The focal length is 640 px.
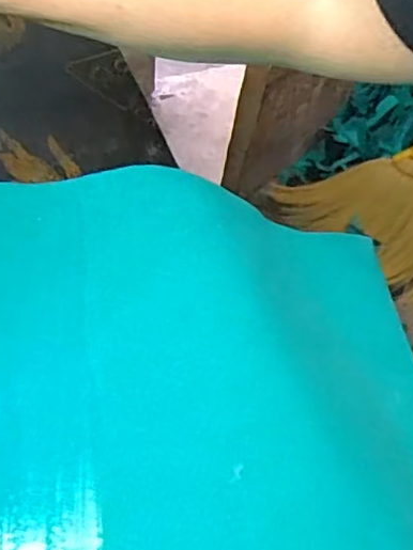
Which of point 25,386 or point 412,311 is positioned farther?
point 412,311

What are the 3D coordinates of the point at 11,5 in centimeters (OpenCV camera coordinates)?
(-11.1, -15.4, 35.3)

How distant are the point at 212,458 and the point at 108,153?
0.257 m

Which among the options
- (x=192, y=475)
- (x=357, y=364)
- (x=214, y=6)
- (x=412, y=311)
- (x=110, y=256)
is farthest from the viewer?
(x=412, y=311)

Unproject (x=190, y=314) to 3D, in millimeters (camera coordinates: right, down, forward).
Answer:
(-12, 29, 486)

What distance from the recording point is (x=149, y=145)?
53.7cm

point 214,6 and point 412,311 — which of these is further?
point 412,311

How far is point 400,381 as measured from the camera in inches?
22.40

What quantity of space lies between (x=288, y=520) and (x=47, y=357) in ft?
0.629

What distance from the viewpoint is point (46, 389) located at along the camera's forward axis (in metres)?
0.437

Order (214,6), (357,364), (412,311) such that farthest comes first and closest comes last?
(412,311)
(357,364)
(214,6)

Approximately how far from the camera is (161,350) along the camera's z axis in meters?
0.468

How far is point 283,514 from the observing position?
1.405 ft

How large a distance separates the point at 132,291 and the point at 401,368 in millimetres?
252

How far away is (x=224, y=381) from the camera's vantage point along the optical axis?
0.472 m

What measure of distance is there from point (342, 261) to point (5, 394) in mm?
329

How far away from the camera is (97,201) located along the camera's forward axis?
0.499 meters

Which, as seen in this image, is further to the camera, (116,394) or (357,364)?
(357,364)

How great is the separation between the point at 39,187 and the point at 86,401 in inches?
6.90

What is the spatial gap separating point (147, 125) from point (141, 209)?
9.1 cm

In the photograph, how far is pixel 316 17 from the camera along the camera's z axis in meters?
0.301

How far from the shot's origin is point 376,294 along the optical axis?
0.608 metres

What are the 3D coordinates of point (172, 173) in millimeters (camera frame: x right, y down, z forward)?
(-28, -82, 517)
